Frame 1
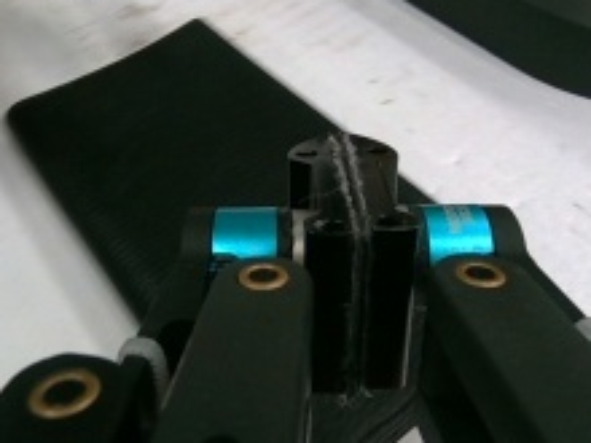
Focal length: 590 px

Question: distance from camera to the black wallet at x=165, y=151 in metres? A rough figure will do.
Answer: approximately 0.21 metres

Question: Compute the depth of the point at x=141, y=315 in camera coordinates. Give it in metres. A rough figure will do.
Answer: approximately 0.18 metres

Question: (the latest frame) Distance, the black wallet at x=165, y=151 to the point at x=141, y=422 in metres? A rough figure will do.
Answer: approximately 0.16 metres

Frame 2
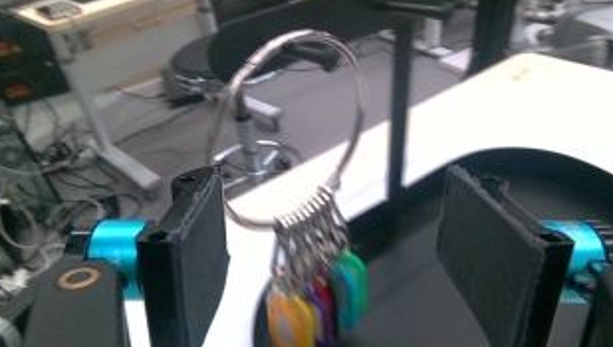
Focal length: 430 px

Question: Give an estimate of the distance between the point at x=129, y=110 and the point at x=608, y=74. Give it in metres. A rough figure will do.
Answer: approximately 1.99 metres

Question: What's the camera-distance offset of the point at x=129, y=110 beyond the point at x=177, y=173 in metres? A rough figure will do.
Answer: approximately 0.50 metres

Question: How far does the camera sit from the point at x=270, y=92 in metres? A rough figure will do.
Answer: approximately 2.12 metres

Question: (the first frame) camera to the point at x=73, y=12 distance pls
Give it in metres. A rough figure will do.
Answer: approximately 0.31 metres

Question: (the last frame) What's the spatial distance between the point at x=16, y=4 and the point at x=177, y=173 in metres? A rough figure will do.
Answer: approximately 0.70 metres

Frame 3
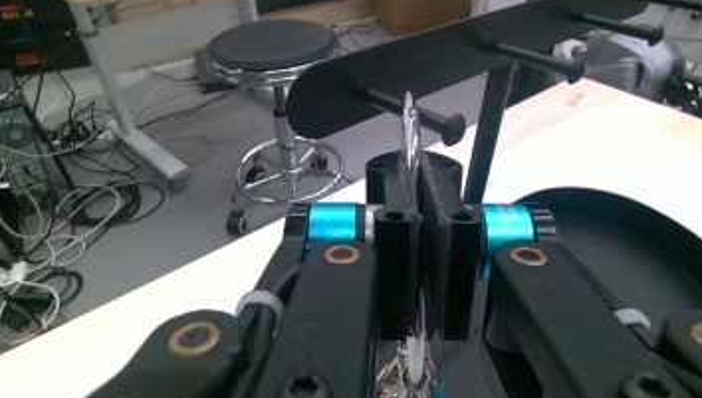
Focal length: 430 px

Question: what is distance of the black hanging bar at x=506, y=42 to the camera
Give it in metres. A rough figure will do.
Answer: approximately 0.18 metres

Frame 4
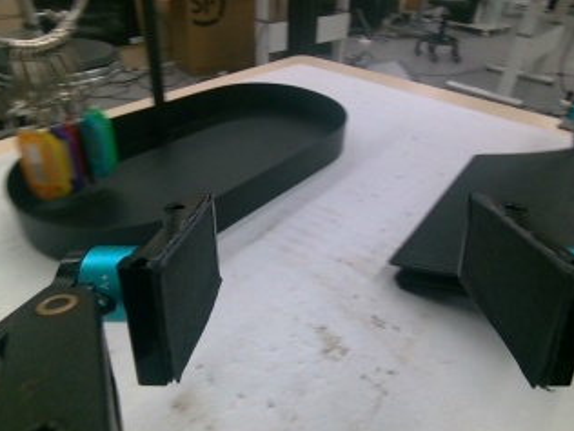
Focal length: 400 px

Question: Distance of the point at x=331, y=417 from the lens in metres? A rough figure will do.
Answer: approximately 0.17 metres

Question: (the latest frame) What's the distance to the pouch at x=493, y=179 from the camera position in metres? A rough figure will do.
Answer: approximately 0.30 metres

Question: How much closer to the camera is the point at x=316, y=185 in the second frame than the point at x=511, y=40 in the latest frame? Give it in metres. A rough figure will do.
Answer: 3.27 metres

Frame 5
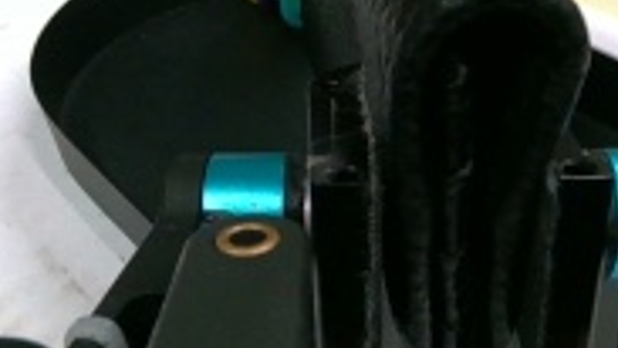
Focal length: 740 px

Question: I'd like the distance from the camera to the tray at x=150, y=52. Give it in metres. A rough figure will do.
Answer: approximately 0.32 metres

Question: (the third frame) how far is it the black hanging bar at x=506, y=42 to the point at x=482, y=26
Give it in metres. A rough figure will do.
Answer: approximately 0.02 metres

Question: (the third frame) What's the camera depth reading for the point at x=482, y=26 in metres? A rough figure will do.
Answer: approximately 0.17 metres

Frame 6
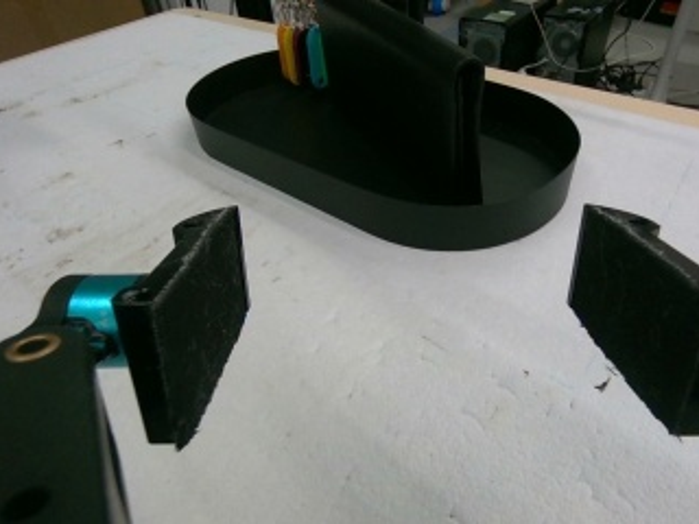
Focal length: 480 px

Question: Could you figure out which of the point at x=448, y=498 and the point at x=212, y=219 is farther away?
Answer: the point at x=448, y=498

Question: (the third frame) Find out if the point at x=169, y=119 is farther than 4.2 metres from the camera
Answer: no

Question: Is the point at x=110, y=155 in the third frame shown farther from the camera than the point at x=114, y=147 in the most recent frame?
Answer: yes

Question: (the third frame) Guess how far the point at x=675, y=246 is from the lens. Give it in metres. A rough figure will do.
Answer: approximately 0.30 metres

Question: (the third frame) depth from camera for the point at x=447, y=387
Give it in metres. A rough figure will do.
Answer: approximately 0.25 metres

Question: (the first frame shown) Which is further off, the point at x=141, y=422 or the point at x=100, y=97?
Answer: the point at x=100, y=97

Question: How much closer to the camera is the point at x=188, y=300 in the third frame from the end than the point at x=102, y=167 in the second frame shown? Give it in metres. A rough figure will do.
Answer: 1.60 metres

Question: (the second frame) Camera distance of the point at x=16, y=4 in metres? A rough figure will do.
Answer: approximately 1.24 metres

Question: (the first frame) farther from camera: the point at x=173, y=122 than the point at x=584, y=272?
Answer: yes

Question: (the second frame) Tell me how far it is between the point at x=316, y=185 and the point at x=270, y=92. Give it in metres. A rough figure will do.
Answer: approximately 1.75 metres

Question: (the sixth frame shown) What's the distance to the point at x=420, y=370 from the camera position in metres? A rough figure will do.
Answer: approximately 0.20 metres

